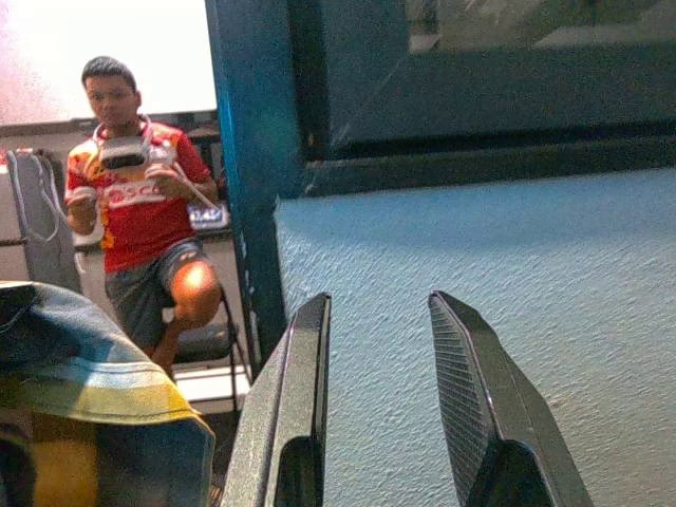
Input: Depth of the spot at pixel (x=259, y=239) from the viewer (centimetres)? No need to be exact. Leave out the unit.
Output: 29
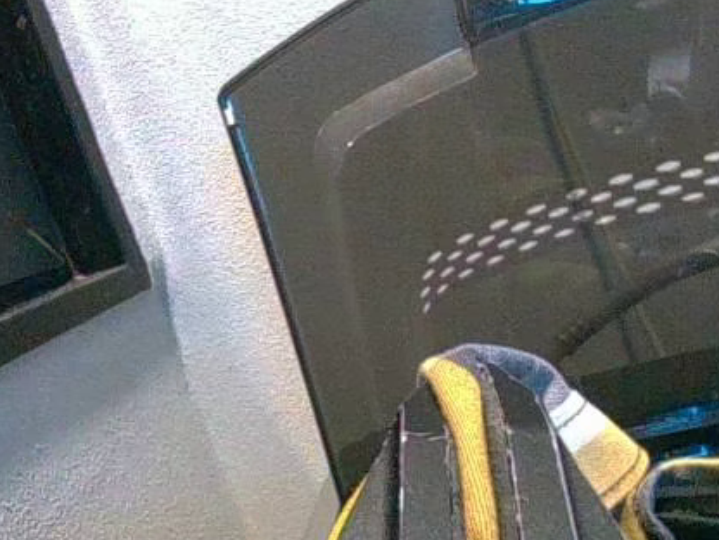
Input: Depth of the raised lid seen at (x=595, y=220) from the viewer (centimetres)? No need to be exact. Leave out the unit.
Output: 38
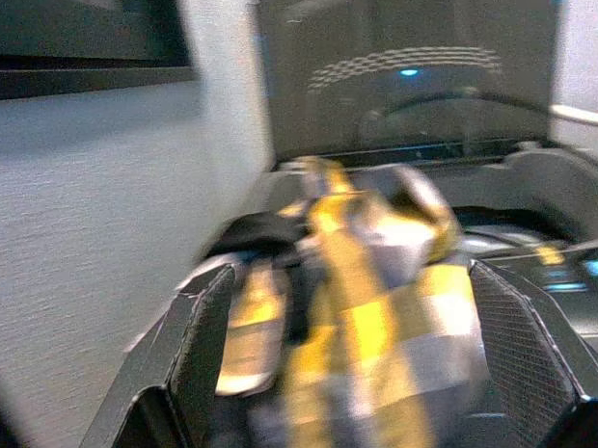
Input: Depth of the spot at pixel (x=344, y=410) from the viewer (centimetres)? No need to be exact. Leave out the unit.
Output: 24
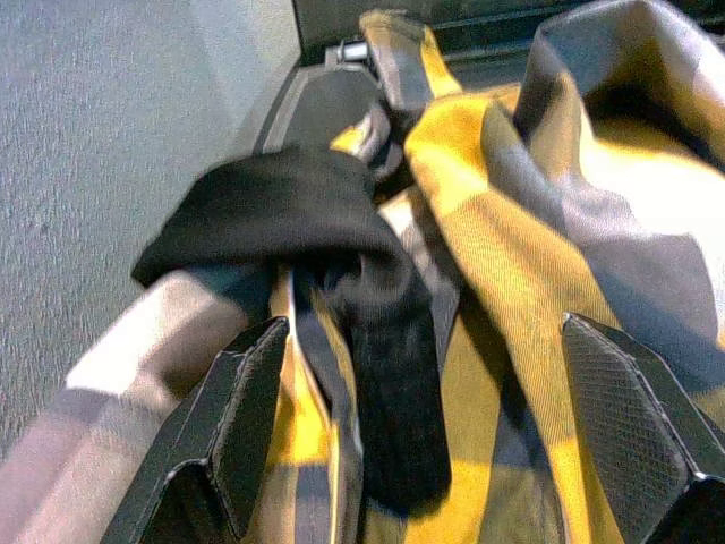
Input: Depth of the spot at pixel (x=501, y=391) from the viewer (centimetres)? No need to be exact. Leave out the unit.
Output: 12
